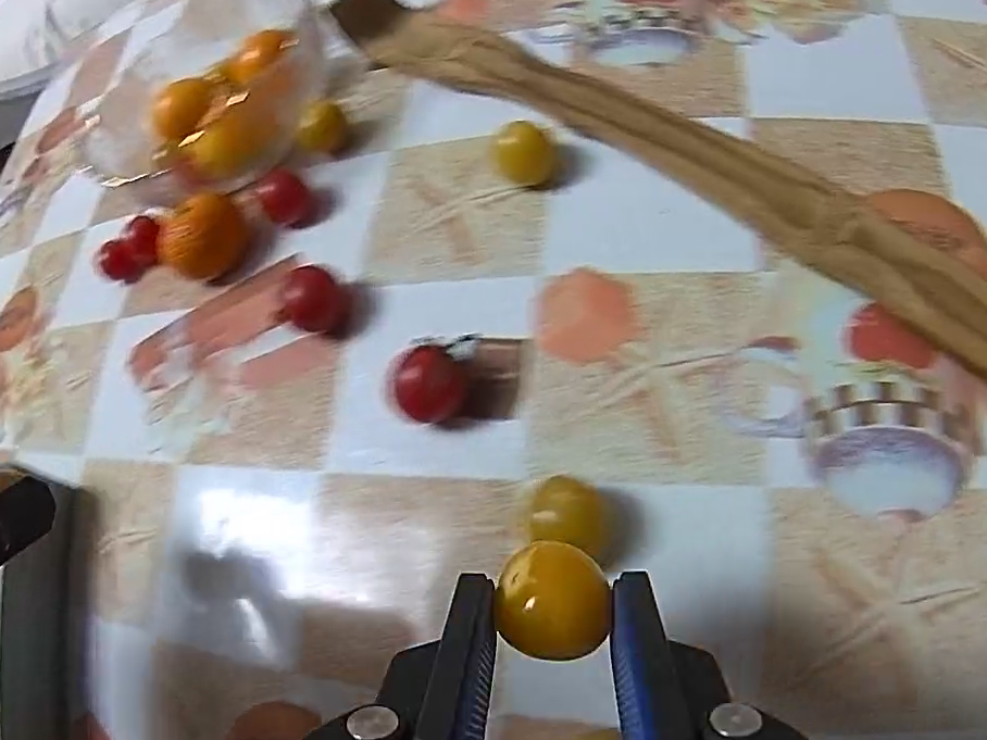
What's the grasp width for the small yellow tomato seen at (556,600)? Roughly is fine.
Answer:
20 mm.
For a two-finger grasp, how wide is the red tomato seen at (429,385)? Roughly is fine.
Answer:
22 mm.
